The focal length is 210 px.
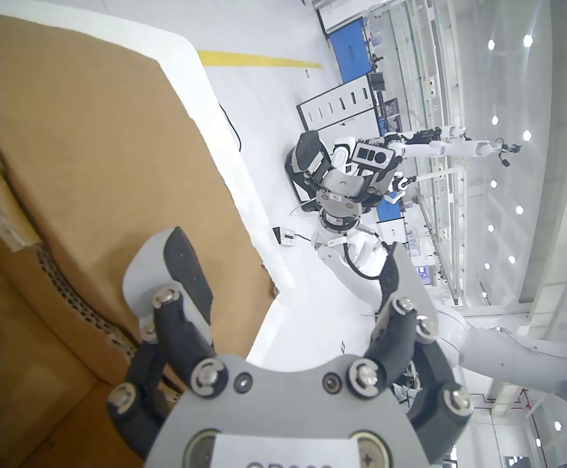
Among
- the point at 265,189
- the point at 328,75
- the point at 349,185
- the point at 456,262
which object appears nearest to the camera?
the point at 349,185

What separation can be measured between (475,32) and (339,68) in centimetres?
418.2

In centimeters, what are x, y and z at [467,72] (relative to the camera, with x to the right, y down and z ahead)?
(532.8, -484.2, 574.4)

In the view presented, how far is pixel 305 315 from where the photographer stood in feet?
6.094

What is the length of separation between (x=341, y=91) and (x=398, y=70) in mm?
6021

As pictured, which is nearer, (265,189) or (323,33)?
(265,189)

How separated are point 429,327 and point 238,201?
15.75 inches

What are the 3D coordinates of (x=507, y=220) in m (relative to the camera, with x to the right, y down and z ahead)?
(6.501, -0.389, 5.874)

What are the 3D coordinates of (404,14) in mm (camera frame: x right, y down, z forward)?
(3262, -6221, 5427)

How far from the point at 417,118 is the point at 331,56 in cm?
389.5

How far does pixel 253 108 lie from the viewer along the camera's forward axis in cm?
165.3

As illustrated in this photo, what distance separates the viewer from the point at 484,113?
6.011 metres

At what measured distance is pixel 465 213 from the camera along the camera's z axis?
667.0cm

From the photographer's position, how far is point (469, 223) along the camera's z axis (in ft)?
22.143

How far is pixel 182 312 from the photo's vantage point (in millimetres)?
72

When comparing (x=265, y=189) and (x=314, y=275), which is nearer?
(x=265, y=189)

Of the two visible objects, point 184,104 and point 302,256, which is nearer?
point 184,104

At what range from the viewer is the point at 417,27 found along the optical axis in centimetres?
562.4

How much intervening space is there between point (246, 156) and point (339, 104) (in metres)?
1.530

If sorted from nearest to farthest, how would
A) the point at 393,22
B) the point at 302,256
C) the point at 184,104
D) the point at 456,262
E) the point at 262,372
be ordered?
the point at 262,372, the point at 184,104, the point at 302,256, the point at 393,22, the point at 456,262

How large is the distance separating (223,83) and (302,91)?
5.838ft

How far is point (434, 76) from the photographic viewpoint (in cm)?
620.5

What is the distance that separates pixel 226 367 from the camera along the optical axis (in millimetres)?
62
